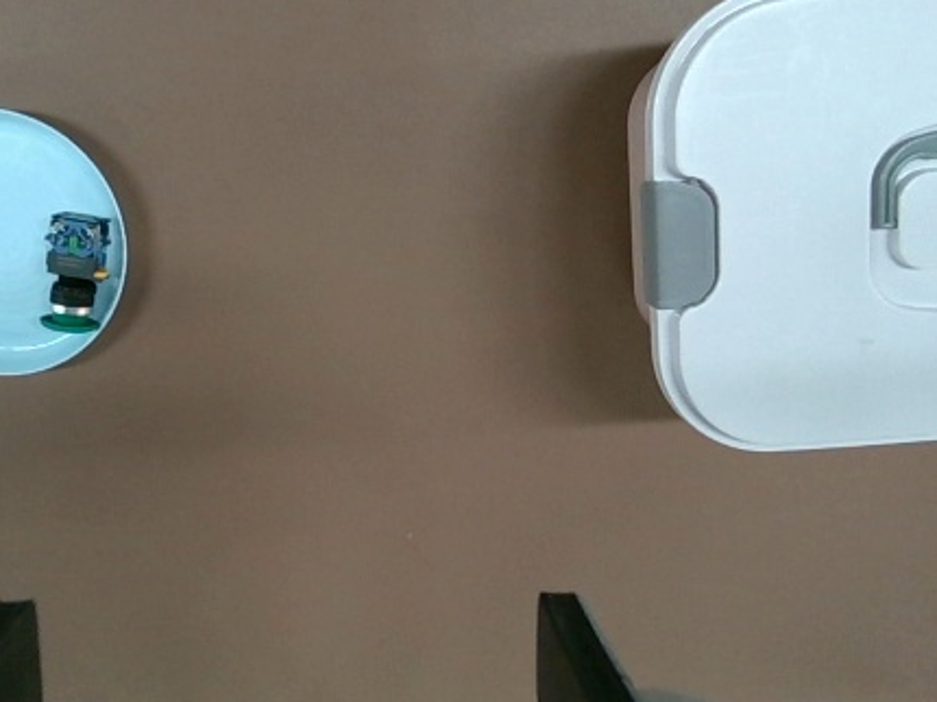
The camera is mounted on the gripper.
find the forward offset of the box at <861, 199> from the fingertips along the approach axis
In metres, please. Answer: approximately 0.255 m
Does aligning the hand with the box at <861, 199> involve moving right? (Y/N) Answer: Y
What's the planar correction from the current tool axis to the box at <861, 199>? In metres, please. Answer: right by 0.262 m and up by 0.086 m
